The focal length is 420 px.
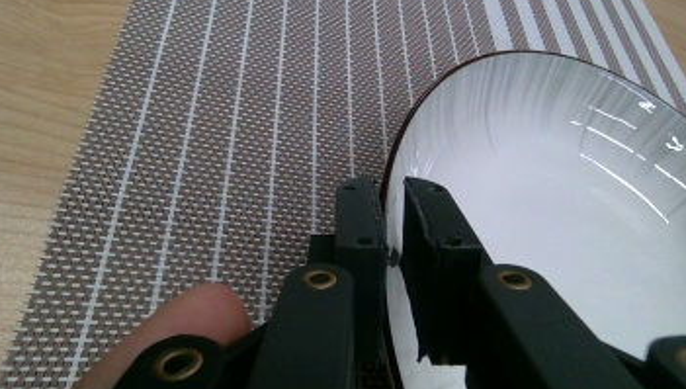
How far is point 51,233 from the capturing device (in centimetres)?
10.0

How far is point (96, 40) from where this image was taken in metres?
0.13

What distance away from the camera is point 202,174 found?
0.12 meters

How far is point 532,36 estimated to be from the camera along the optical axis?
21.3 cm

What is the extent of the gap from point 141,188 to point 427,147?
7.6 cm

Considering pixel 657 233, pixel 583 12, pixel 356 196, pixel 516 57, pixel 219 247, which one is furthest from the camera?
pixel 583 12

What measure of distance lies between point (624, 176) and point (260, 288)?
0.496 feet

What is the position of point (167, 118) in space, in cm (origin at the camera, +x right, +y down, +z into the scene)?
(-5.1, -2.2, 12.3)

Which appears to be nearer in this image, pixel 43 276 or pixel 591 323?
pixel 43 276

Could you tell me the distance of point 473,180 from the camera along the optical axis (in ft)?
0.44

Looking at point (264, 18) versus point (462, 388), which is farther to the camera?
point (264, 18)

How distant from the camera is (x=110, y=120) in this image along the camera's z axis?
11.7cm

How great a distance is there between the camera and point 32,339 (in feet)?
0.29

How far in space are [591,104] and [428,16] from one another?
7.8 centimetres

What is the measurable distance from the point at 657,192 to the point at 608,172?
0.02 metres

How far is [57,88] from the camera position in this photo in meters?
0.12

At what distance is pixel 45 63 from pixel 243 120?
56 mm

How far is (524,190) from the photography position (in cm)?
14.6

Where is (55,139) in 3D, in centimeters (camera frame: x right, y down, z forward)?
(-7.4, -1.4, 11.0)

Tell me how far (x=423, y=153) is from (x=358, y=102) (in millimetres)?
46

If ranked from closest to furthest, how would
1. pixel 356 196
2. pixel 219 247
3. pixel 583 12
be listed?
pixel 356 196
pixel 219 247
pixel 583 12

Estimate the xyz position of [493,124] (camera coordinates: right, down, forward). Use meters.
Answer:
(0.052, -0.024, 0.144)
